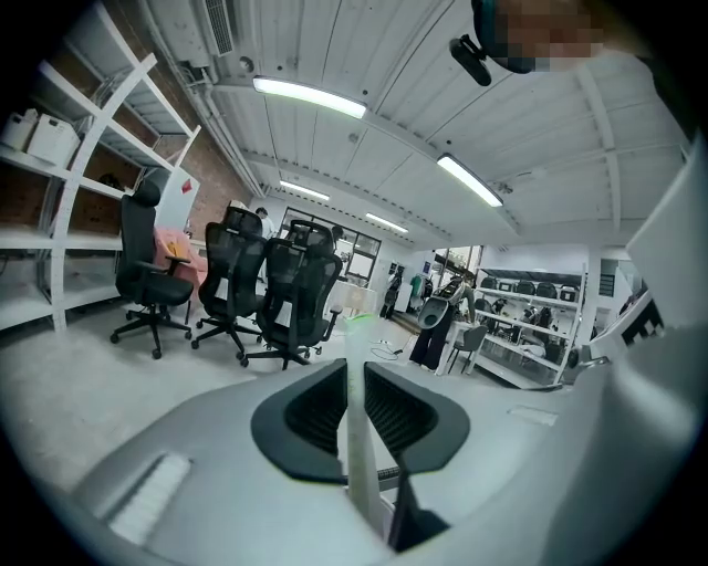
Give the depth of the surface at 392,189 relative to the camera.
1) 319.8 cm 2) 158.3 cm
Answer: 1
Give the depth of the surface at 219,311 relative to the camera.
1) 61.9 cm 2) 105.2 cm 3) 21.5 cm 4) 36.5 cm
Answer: 2
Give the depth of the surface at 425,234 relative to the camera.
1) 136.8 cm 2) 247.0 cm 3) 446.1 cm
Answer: 3
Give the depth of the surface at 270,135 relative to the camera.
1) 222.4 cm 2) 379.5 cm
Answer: 1
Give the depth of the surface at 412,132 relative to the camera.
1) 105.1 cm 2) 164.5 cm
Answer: 2
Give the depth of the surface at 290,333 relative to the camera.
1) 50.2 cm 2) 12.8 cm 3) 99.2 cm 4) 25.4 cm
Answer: 3
